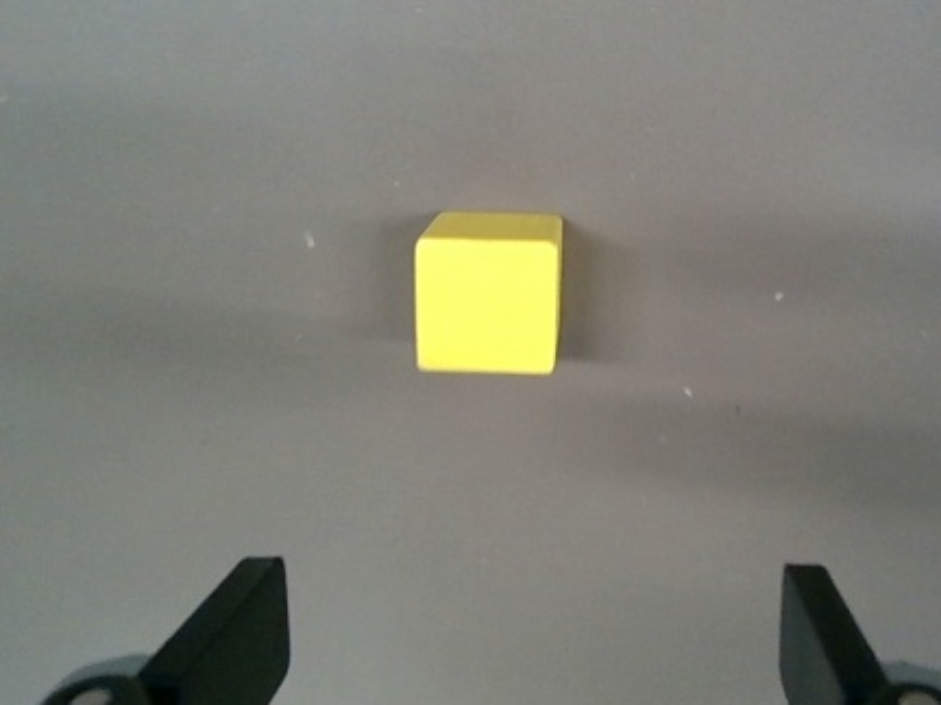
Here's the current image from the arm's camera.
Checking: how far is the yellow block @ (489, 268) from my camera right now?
29.4 centimeters

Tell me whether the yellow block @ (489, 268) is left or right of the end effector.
left

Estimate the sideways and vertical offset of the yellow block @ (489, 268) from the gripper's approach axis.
left by 2.6 centimeters and up by 4.7 centimeters

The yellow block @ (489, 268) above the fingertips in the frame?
yes

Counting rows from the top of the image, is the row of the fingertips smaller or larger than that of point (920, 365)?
larger

